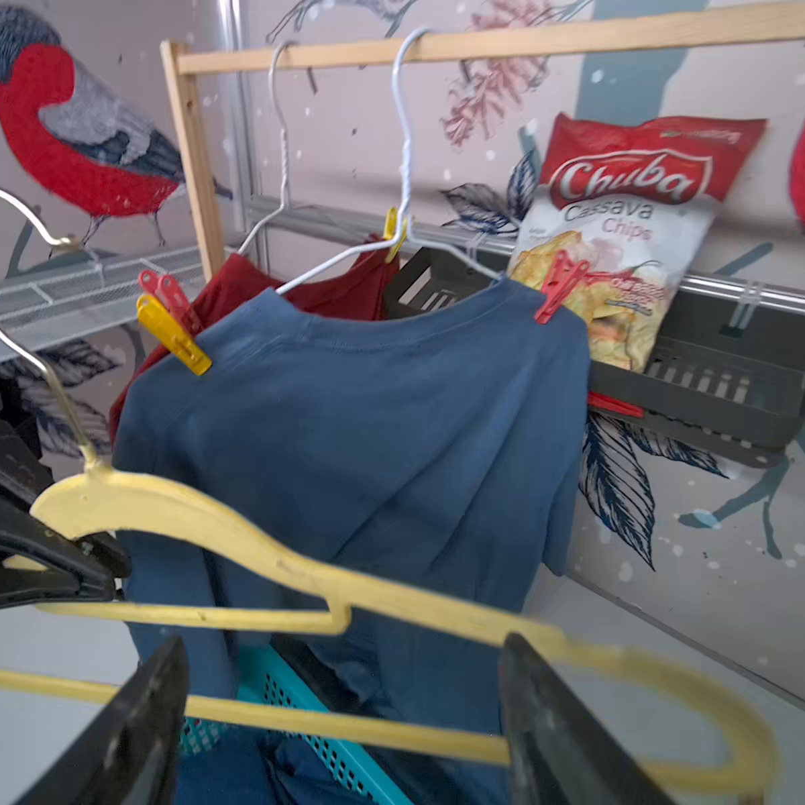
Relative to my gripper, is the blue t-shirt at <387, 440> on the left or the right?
Relative to my fingers, the blue t-shirt at <387, 440> is on my right.
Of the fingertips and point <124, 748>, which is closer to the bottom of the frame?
Point <124, 748> is closer to the bottom edge than the fingertips.
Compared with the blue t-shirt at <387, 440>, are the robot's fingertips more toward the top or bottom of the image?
The robot's fingertips are nearer the bottom of the image than the blue t-shirt at <387, 440>.
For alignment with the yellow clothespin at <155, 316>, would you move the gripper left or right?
The yellow clothespin at <155, 316> lies to the gripper's left.
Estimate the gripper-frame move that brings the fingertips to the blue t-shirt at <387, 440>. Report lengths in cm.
The fingertips will meet the blue t-shirt at <387, 440> after a gripper-frame move of 3.8 cm right, 11.0 cm down and 26.0 cm forward.
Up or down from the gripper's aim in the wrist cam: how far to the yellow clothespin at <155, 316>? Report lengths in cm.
The vertical component of the yellow clothespin at <155, 316>'s offset from the gripper axis, in the wrist image, is 0.6 cm up.
